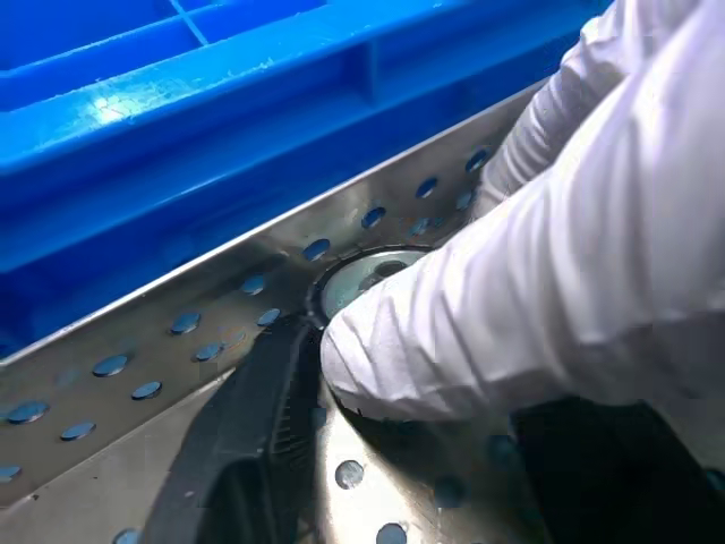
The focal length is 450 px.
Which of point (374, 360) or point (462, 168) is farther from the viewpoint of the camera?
point (462, 168)

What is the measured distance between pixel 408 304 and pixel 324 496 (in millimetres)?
45

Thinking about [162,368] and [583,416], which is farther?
[162,368]

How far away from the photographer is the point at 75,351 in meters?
0.077

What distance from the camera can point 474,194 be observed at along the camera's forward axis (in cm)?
11.2

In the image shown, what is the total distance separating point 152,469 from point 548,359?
0.294ft

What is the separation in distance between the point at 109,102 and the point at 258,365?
0.054 meters

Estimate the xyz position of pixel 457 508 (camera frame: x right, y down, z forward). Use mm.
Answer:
(18, 43, 81)

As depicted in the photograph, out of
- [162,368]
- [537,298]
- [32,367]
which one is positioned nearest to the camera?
[537,298]

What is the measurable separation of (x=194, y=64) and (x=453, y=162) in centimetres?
5.7

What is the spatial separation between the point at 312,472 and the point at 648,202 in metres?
0.072

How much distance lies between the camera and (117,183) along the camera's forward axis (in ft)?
0.291

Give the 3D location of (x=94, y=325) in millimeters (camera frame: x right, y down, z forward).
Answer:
(-44, 9, 75)

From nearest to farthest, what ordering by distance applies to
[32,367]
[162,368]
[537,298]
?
[537,298] → [32,367] → [162,368]

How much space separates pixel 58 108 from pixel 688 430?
5.20 inches

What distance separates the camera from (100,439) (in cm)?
10.0

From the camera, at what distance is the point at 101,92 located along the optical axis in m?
0.080

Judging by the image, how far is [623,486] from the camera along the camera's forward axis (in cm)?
5.7

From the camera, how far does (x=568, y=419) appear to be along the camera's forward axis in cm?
6.4

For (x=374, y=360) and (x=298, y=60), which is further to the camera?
(x=298, y=60)

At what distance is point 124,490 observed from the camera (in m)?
0.098

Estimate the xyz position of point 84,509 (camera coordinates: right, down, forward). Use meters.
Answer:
(-0.059, 0.051, 0.097)

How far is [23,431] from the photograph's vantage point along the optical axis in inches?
3.29
